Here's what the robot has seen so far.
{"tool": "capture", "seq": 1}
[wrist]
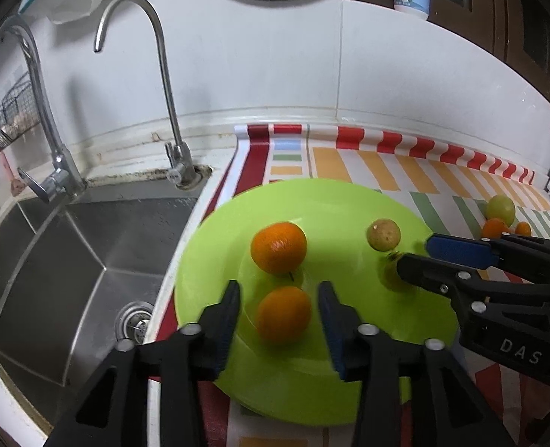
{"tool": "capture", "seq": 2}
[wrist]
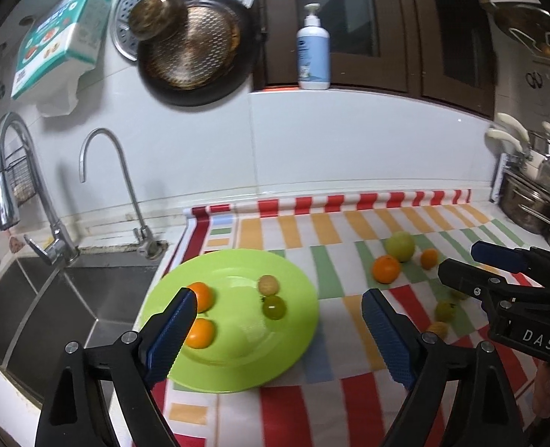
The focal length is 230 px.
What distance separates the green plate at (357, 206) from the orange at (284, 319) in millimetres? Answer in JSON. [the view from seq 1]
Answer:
{"result_mm": 142}
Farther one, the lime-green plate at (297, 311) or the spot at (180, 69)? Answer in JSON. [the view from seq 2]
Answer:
{"result": "spot at (180, 69)"}
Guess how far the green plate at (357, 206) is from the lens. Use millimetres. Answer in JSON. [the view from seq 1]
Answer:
{"result_mm": 217}
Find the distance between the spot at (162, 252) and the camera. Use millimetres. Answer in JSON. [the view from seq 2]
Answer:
{"result_mm": 407}
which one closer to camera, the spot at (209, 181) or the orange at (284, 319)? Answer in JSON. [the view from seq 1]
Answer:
{"result": "orange at (284, 319)"}
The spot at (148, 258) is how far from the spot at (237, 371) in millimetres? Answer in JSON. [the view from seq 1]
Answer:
{"result_mm": 351}
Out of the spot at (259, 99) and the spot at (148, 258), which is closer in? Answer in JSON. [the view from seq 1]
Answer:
{"result": "spot at (259, 99)"}
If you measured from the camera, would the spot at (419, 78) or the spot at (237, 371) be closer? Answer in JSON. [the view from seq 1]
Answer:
{"result": "spot at (237, 371)"}
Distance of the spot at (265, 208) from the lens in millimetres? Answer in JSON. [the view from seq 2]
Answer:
{"result_mm": 460}
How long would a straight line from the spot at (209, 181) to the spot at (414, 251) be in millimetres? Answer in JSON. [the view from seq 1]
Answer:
{"result_mm": 250}
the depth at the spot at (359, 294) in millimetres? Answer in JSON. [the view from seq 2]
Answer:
{"result_mm": 278}
